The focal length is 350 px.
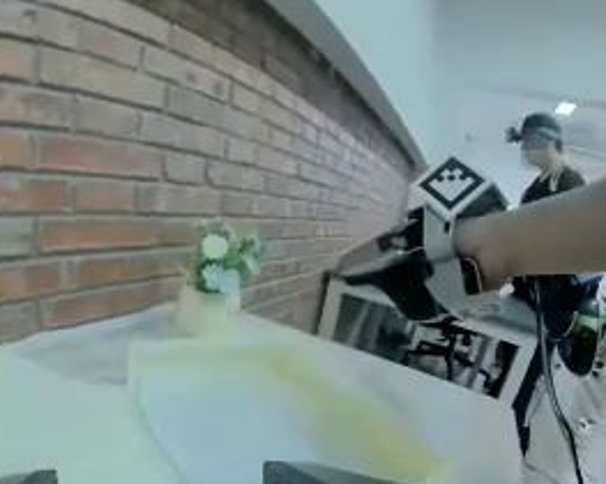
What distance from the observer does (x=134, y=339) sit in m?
0.471

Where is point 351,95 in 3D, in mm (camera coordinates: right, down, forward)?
(208, -568, 1433)

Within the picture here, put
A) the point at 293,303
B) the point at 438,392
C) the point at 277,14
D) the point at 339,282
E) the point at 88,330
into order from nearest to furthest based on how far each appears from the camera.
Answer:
1. the point at 88,330
2. the point at 438,392
3. the point at 277,14
4. the point at 293,303
5. the point at 339,282

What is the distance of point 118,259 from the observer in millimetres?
519

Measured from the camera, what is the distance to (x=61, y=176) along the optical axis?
407mm

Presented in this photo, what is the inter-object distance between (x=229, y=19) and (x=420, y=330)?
273.6 cm

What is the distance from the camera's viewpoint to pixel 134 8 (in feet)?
1.604

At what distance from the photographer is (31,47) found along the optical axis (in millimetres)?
343

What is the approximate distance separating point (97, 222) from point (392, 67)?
132.4cm

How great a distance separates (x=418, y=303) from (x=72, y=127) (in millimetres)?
503

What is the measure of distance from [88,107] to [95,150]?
0.066 m

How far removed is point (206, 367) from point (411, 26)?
1.886 meters

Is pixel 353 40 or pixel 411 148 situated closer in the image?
pixel 353 40

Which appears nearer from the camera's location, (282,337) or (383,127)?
(282,337)

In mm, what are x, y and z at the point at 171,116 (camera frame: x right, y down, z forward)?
(-219, -234, 594)

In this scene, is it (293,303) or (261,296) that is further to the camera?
(293,303)

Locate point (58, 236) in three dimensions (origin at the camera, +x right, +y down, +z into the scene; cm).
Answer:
(-33.6, -2.0, 41.1)

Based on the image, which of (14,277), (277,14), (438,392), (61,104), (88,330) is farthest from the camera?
(277,14)

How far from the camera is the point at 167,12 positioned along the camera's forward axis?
55.2cm

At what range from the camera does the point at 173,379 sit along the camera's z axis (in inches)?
14.03

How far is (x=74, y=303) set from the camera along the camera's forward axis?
44.5cm

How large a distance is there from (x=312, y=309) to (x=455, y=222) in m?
1.071

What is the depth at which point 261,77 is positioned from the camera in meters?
0.844
